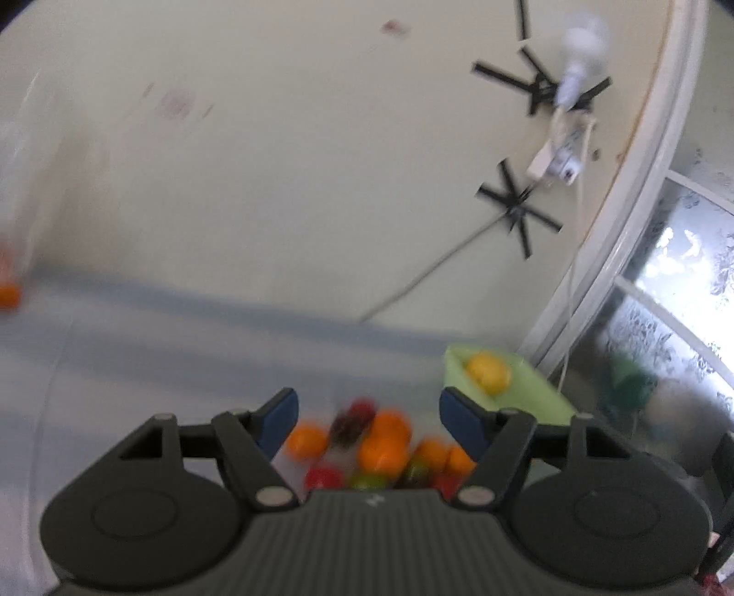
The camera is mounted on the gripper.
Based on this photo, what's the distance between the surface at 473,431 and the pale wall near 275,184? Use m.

0.349 m

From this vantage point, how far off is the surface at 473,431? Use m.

0.108 m

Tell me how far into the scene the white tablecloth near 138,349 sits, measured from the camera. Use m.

0.260 m

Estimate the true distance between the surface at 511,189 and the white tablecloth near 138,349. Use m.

0.533 m

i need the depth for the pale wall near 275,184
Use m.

0.362 m

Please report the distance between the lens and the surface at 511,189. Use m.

0.477 m

